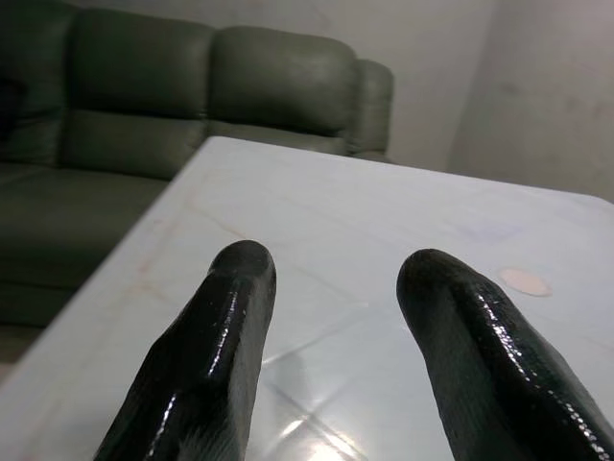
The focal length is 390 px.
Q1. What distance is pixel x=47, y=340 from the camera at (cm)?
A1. I'd estimate 22.2 centimetres.

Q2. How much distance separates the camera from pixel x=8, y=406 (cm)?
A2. Roughly 18.3 centimetres from the viewpoint.

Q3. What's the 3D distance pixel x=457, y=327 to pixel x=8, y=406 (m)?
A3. About 0.215 metres, straight-line.

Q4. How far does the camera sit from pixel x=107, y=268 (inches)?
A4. Depth: 11.6 inches.

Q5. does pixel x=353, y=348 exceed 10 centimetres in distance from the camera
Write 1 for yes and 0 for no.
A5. 1

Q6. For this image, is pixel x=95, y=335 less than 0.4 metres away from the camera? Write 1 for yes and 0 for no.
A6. 1

